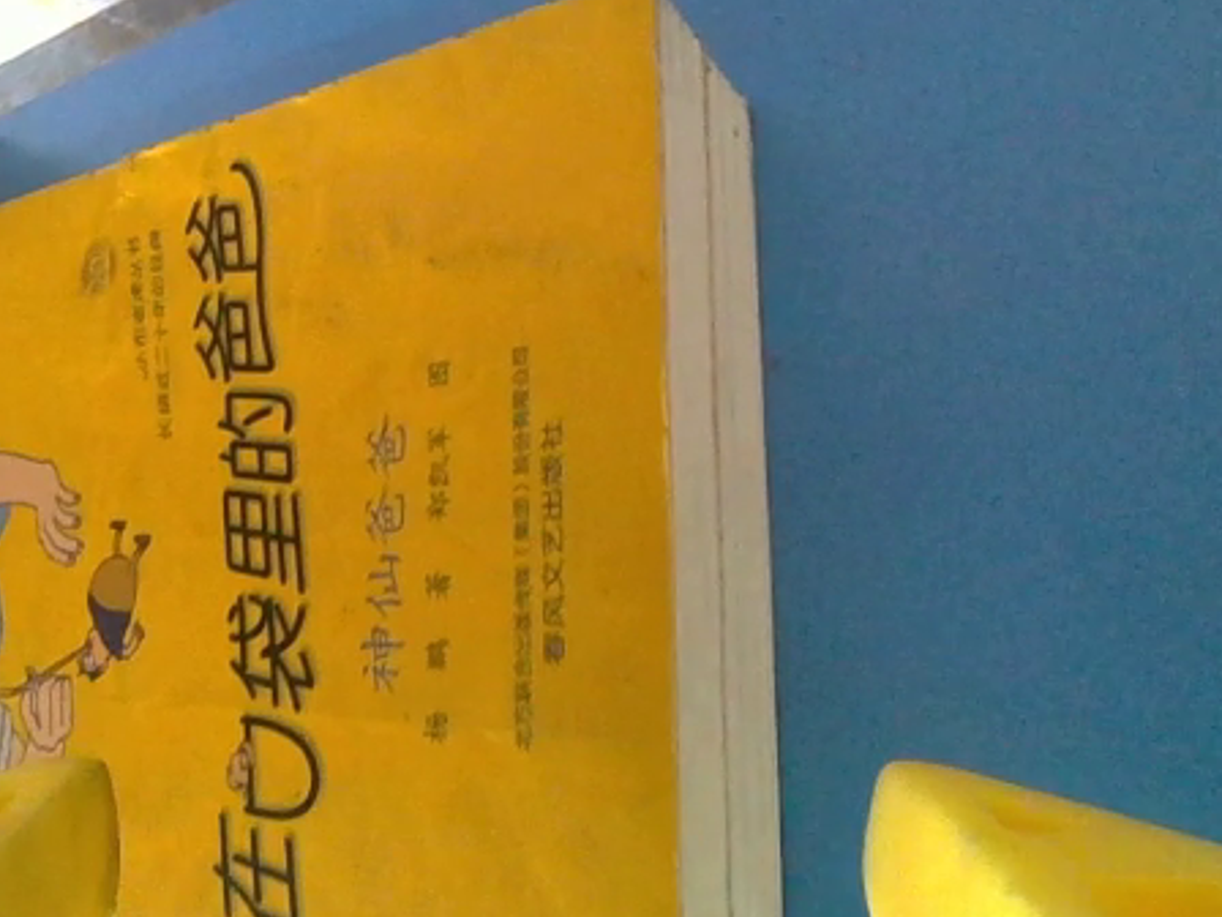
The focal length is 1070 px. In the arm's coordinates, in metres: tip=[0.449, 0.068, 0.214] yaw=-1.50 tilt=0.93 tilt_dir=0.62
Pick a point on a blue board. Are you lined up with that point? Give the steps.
Blue board: pixel (1029, 9)
Spot straight below the gripper: (627, 800)
Gap right in the image ~ 0.048 m
Gap up in the image ~ 0.095 m
Image right, in the arm's axes = (cos(yaw), sin(yaw)) = (cos(-1.50), sin(-1.50)) = (0.071, -0.997)
Image up, in the arm's axes = (-sin(yaw), cos(yaw)) = (0.997, 0.071)
Move = gap right * image right + gap up * image up = 0.048 * (0.071, -0.997) + 0.095 * (0.997, 0.071) = (0.098, -0.041) m
Goal = tip + move = (0.449, 0.068) + (0.098, -0.041) = (0.547, 0.027) m
Length of the move = sqrt(0.098**2 + (-0.041)**2) = 0.106 m
Lined up (within 0.02 m)? 0.106 >= 0.02, so no
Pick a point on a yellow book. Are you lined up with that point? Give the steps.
Yellow book: pixel (295, 468)
Spot straight below the gripper: (627, 800)
Gap right in the image ~ -0.047 m
Gap up in the image ~ 0.042 m
Image right, in the arm's axes = (cos(yaw), sin(yaw)) = (cos(-1.50), sin(-1.50)) = (0.071, -0.997)
Image up, in the arm's axes = (-sin(yaw), cos(yaw)) = (0.997, 0.071)
Move = gap right * image right + gap up * image up = -0.047 * (0.071, -0.997) + 0.042 * (0.997, 0.071) = (0.039, 0.050) m
Goal = tip + move = (0.449, 0.068) + (0.039, 0.050) = (0.488, 0.118) m
Length of the move = sqrt(0.039**2 + 0.050**2) = 0.063 m
Lined up (within 0.02 m)? 0.063 >= 0.02, so no
